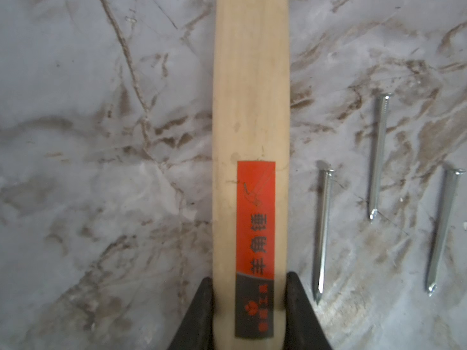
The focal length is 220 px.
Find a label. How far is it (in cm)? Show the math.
Pixel: (254, 318)
Edges: (236, 249), (274, 250)
Apparent span = sqrt((274 - 236)^2 + (250 - 249)^2) = 38 px
Actual span: about 1.3 cm
Depth = focal length * actual span / apparent span = 220 * 1.3 / 38 = 7.5 cm
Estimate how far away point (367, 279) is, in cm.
10.4
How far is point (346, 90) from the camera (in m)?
0.110
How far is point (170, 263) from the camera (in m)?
0.097
